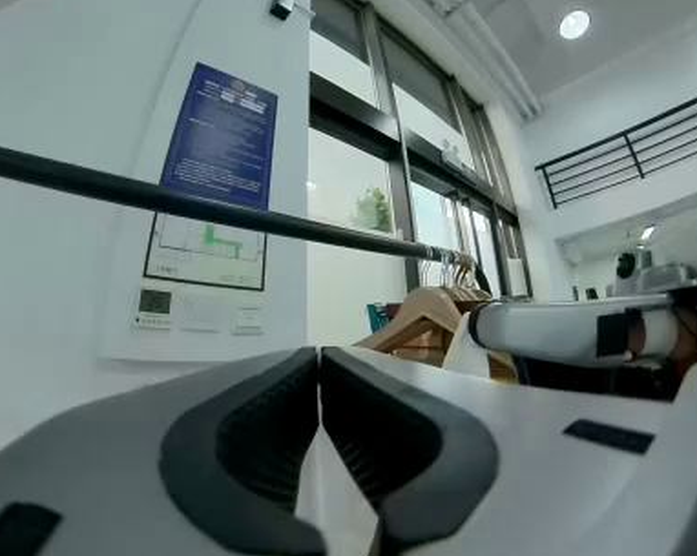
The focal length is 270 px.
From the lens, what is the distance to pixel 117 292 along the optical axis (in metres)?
0.47

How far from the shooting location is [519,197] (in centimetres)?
359.6

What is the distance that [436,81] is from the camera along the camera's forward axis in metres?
3.05

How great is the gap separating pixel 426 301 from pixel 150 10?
1.17 m

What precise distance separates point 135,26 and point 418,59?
3.39 metres

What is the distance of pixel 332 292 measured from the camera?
1.26 metres

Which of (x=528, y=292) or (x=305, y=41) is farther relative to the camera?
(x=528, y=292)

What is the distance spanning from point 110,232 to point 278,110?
647mm

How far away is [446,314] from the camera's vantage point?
407 millimetres

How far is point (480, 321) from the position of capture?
0.14 metres

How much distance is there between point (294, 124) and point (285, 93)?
0.443 feet

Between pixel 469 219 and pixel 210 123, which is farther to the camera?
pixel 469 219

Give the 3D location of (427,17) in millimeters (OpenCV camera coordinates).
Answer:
(1027, -2900, 2247)

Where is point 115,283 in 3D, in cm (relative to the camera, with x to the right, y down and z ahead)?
(-48.1, 3.5, 46.9)

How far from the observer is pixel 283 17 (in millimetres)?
826

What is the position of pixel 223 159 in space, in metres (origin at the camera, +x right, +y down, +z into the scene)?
(-0.339, -0.315, 0.650)

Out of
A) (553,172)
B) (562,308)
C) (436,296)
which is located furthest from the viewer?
(553,172)

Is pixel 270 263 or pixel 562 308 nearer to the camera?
pixel 562 308

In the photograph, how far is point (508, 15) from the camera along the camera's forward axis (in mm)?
2599

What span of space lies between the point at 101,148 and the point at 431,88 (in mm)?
3544

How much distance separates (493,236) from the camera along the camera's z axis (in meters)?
2.88

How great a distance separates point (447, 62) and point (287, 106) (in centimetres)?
339.2

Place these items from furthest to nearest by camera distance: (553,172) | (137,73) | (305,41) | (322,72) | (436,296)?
1. (553,172)
2. (322,72)
3. (305,41)
4. (137,73)
5. (436,296)
